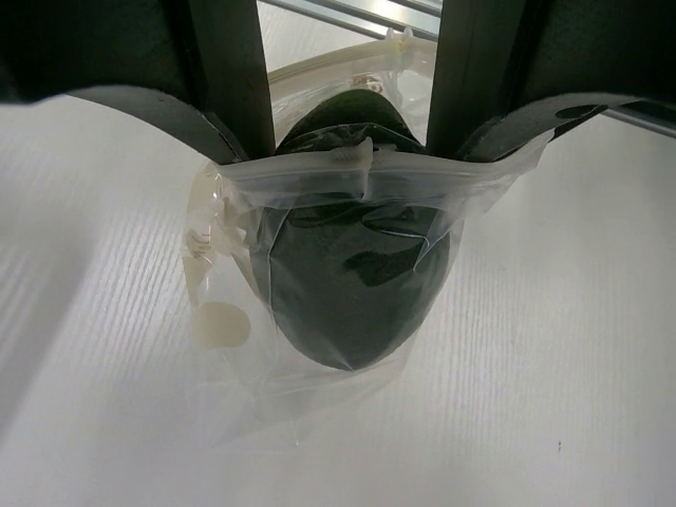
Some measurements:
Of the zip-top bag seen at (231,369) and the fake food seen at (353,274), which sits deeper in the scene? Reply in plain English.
The farther one is the zip-top bag.

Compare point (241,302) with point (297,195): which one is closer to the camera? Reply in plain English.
That would be point (297,195).

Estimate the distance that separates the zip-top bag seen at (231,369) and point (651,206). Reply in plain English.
The distance is about 34 centimetres.

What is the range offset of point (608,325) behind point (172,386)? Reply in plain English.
Around 6 centimetres, I think.

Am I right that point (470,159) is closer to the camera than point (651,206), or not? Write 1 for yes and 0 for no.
1

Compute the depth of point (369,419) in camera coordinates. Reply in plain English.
Depth: 24 centimetres.

